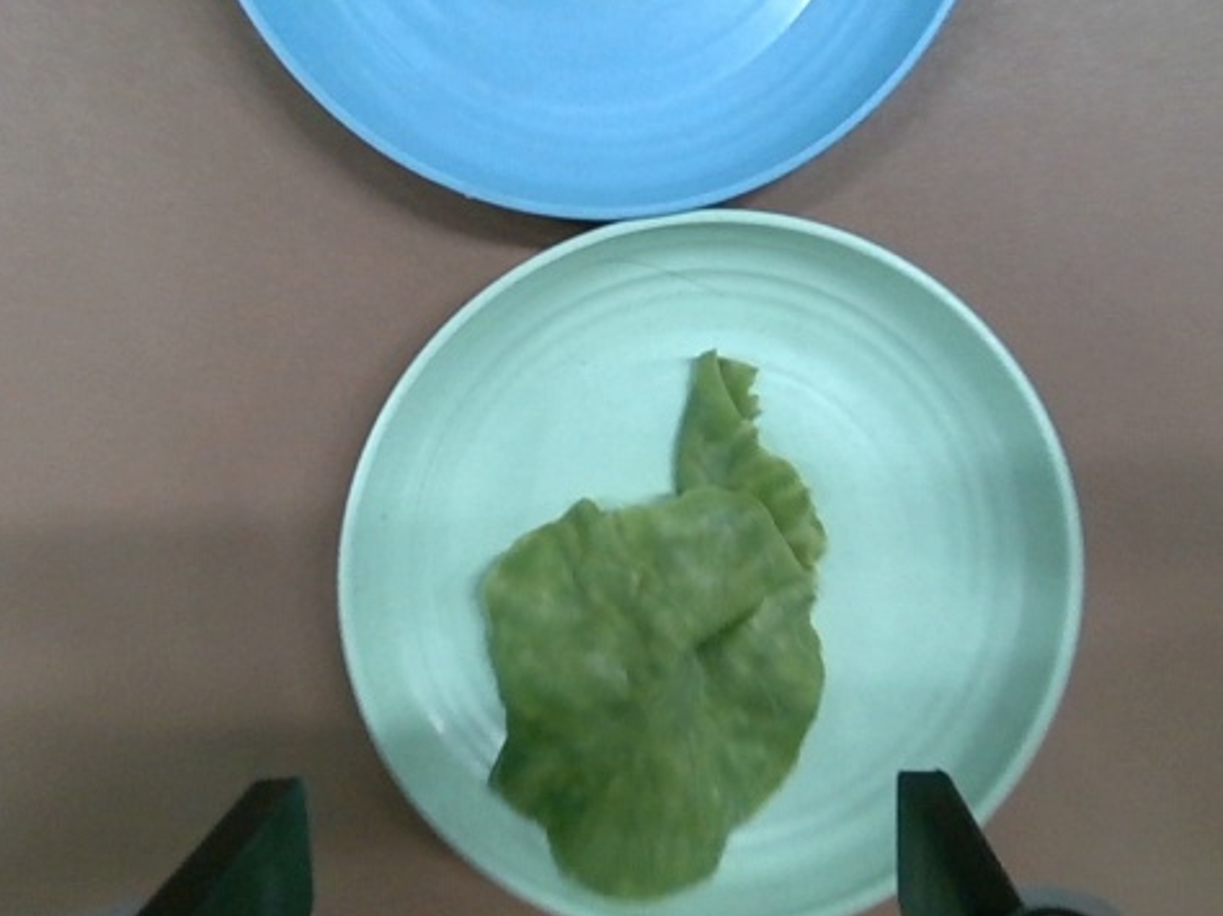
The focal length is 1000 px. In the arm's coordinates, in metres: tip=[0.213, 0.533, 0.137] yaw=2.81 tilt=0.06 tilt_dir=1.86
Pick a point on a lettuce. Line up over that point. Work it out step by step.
Lettuce: pixel (661, 667)
Going straight down, the gripper lands at: (614, 584)
Error right in the picture ≈ 0.012 m
Error up in the picture ≈ -0.022 m
Picture right, in the arm's axes = (cos(yaw), sin(yaw)) = (cos(2.81), sin(2.81)) = (-0.946, 0.326)
Picture up, in the arm's axes = (-sin(yaw), cos(yaw)) = (-0.326, -0.946)
Move = error right × picture right + error up × picture up = 0.012 × (-0.946, 0.326) + (-0.022) × (-0.326, -0.946) = (-0.004, 0.025) m
Target = tip + move = (0.213, 0.533) + (-0.004, 0.025) = (0.209, 0.558) m
Length of the move = √((-0.004)² + 0.025²) = 0.025 m
Already lined up (within 0.02 m)? 0.025 ≥ 0.02, so no
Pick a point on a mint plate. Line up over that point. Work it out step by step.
Mint plate: pixel (953, 473)
Going straight down, the gripper lands at: (614, 584)
Error right in the picture ≈ 0.095 m
Error up in the picture ≈ 0.026 m
Picture right, in the arm's axes = (cos(yaw), sin(yaw)) = (cos(2.81), sin(2.81)) = (-0.946, 0.326)
Picture up, in the arm's axes = (-sin(yaw), cos(yaw)) = (-0.326, -0.946)
Move = error right × picture right + error up × picture up = 0.095 × (-0.946, 0.326) + 0.026 × (-0.326, -0.946) = (-0.098, 0.006) m
Target = tip + move = (0.213, 0.533) + (-0.098, 0.006) = (0.115, 0.539) m
Length of the move = √((-0.098)² + 0.006²) = 0.098 m
Already lined up (within 0.02 m)? 0.098 ≥ 0.02, so no
